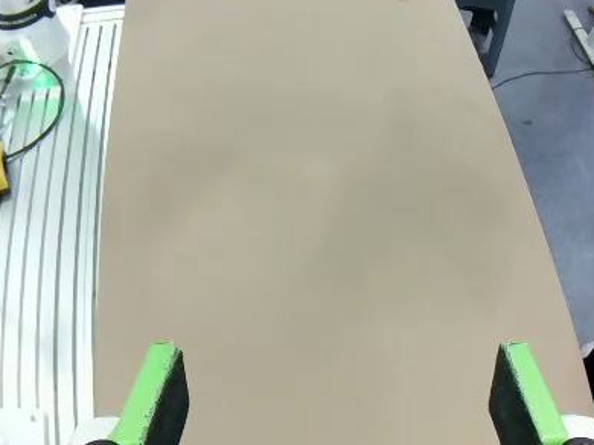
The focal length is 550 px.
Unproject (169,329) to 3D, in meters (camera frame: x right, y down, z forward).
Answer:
(-0.150, 0.126, 0.632)

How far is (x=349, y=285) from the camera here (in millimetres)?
672

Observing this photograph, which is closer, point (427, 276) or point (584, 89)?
point (427, 276)

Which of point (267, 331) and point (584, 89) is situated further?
point (584, 89)

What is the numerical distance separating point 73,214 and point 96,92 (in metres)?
0.260

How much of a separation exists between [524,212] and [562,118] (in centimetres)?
154.0

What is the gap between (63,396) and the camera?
0.710 m

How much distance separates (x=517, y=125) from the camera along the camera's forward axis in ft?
6.529

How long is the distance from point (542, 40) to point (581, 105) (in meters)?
0.390

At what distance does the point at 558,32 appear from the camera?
2275mm

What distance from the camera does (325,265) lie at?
68.3cm

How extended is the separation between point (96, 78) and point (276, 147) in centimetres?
45.2

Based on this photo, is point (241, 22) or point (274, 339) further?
point (241, 22)

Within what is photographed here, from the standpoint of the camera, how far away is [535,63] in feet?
7.091

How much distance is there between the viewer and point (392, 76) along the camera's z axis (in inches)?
33.12

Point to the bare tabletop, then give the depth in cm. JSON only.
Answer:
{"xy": [305, 186], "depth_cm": 73.6}

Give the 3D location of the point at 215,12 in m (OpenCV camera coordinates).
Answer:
(-0.141, -0.355, 0.888)

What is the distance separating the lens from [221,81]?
81.4 cm
